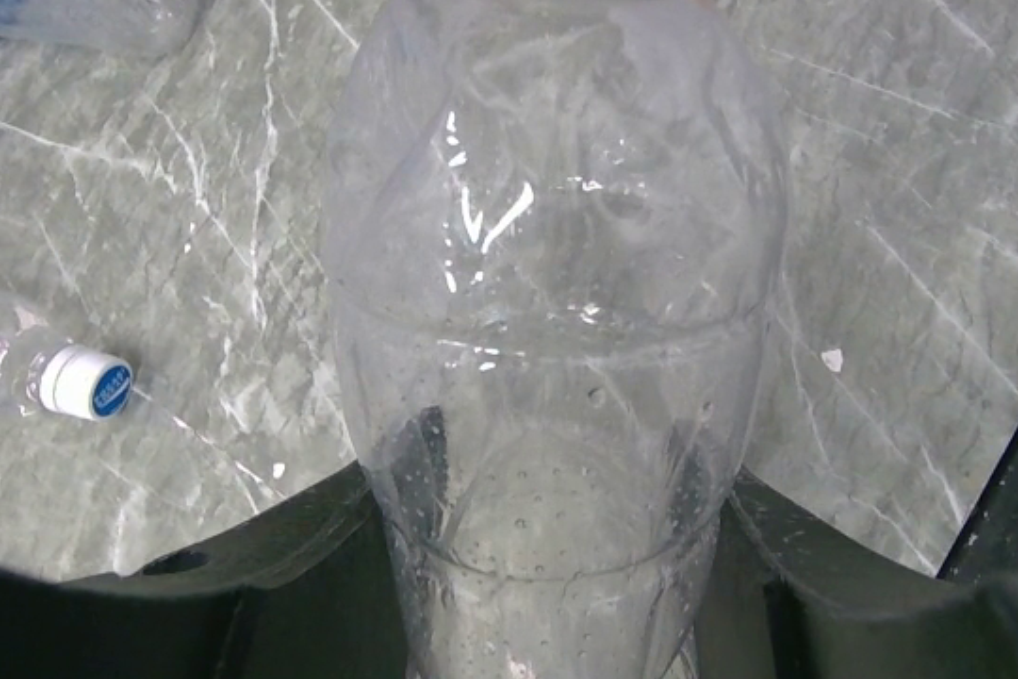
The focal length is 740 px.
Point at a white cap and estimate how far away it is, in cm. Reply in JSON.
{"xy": [83, 381], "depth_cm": 31.9}
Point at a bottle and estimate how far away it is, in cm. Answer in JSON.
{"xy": [46, 372], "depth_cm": 31.8}
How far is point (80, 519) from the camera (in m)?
0.34
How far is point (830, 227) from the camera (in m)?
0.31
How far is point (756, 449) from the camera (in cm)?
29.6
